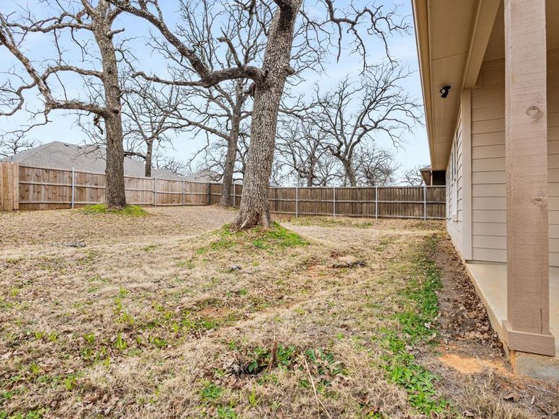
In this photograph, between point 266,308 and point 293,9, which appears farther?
point 293,9

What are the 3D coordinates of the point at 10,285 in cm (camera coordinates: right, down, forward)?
(-286, 81, 310)

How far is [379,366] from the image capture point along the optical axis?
1701 mm

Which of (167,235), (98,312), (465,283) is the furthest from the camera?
(167,235)

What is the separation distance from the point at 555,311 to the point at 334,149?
56.9 feet

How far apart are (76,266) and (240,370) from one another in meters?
3.29

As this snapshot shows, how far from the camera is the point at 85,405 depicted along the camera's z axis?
4.93 ft

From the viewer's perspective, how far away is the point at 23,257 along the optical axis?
4.13 m

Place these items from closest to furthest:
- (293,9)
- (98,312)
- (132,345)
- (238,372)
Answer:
(238,372), (132,345), (98,312), (293,9)

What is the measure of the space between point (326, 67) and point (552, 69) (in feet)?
23.5

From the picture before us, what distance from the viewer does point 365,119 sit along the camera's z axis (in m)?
17.4

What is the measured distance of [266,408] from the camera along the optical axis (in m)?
1.44

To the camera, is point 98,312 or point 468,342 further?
point 98,312

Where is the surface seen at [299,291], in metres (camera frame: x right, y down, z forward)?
(0.22, 0.91, 3.25)

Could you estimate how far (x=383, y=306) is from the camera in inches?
105

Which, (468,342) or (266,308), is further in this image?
(266,308)

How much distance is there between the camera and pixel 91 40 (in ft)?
28.5

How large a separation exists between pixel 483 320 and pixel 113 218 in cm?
837

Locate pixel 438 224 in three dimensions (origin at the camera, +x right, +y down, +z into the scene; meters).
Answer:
(6.06, 0.57, 11.20)

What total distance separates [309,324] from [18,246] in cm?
550

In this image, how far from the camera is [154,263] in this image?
4.14 m

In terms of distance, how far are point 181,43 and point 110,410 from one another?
15.9 feet

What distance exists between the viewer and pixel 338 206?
543 inches
